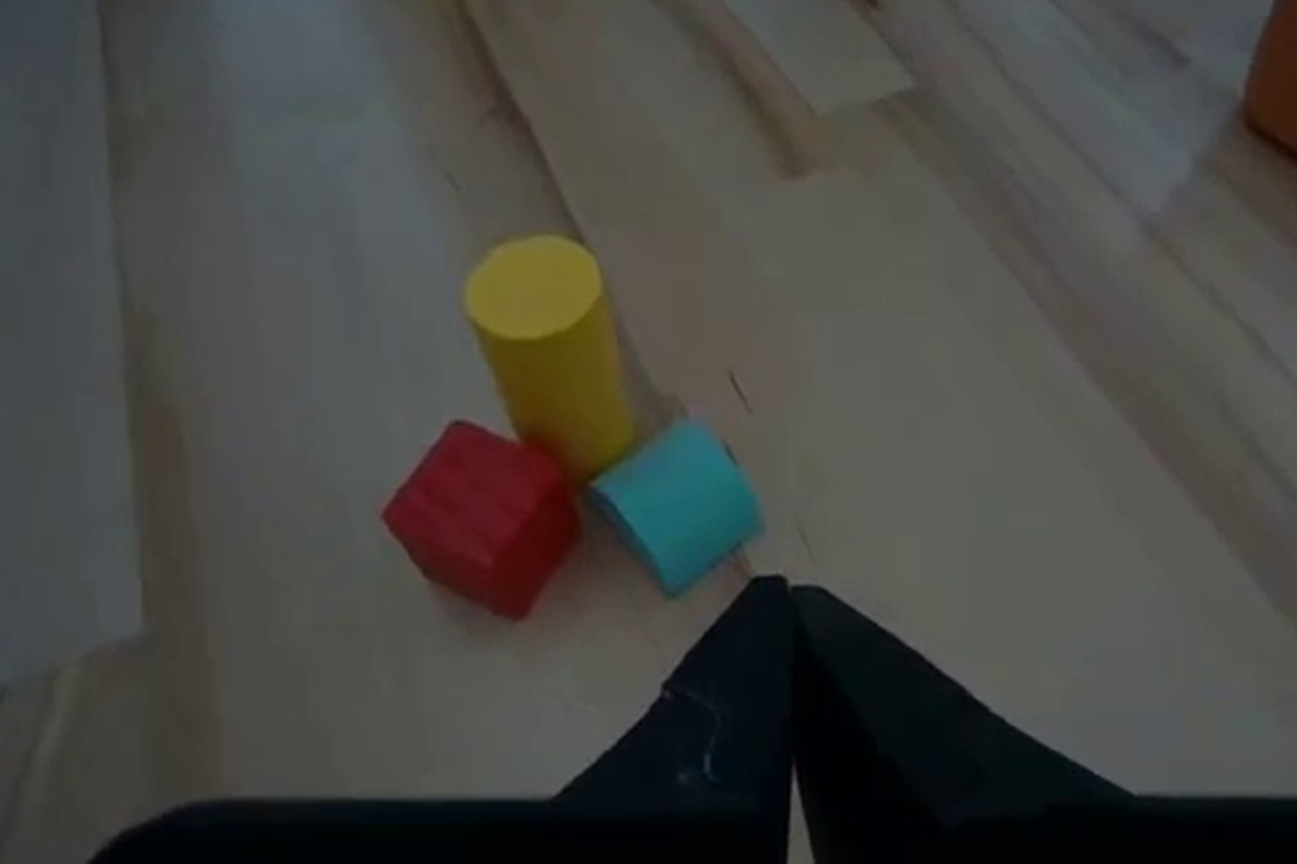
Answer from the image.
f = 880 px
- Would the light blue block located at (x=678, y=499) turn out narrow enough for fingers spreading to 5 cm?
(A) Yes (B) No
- A
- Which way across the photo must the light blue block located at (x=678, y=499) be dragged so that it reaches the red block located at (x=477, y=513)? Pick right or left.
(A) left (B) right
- A
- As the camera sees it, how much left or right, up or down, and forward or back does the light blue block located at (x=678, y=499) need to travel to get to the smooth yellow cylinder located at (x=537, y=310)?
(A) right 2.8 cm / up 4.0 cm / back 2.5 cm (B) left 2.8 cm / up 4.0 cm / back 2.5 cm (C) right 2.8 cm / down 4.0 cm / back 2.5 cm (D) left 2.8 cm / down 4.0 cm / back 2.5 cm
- B
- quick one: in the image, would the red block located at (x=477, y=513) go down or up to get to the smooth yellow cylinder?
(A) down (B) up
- B
